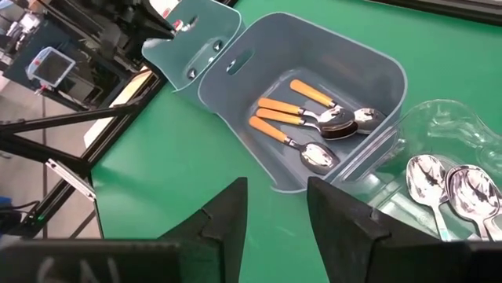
1. Is the thin pale spoon handle located at (441, 227) beyond where the jaws end up after a 7 centimeters advance along their pointing direction? True or false?
true
2. What left-right shift would put the TCP in line with the thin pale spoon handle located at (441, 227)? [cm]
right: 19.1
3. What's the vertical misalignment between the gripper heading and the thin pale spoon handle located at (441, 227), seen in the wrist cam? [cm]
down: 12.3
